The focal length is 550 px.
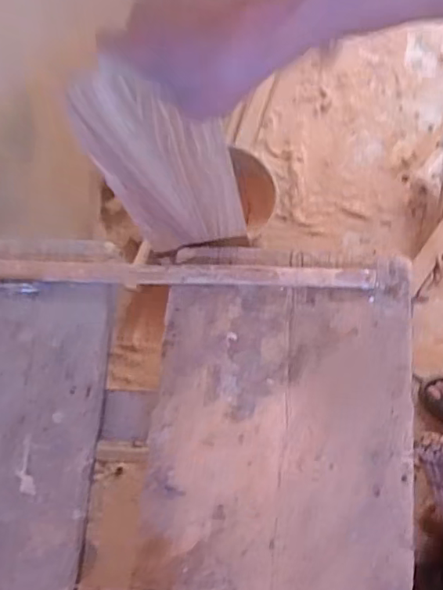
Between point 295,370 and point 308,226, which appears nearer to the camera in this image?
point 295,370

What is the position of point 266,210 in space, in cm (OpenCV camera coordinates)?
(13.6, -21.7, 151.3)

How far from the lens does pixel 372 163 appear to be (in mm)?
1532

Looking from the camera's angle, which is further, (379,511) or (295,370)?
(295,370)

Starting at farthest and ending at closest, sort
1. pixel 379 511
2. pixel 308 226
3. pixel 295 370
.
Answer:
pixel 308 226 > pixel 295 370 > pixel 379 511

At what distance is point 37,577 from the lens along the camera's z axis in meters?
0.605

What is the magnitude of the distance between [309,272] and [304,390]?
0.147m

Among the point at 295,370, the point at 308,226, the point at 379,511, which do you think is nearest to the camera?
the point at 379,511

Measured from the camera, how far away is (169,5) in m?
0.390

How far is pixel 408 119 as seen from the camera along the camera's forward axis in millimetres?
1572

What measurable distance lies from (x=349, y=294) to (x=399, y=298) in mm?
62

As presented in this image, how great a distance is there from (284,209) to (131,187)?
968mm

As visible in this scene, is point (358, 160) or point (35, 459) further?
point (358, 160)

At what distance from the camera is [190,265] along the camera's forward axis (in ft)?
2.312

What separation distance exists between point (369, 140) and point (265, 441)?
1.189m

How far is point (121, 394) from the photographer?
0.708m

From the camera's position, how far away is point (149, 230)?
675 mm

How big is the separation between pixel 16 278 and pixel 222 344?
0.889 feet

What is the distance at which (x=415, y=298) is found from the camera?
4.371ft

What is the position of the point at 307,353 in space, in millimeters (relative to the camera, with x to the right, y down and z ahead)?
(106, 72, 640)

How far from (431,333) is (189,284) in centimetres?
83.3

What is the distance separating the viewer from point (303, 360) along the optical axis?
2.093 feet

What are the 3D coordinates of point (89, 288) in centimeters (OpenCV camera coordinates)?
(-15.3, -0.2, 72.2)
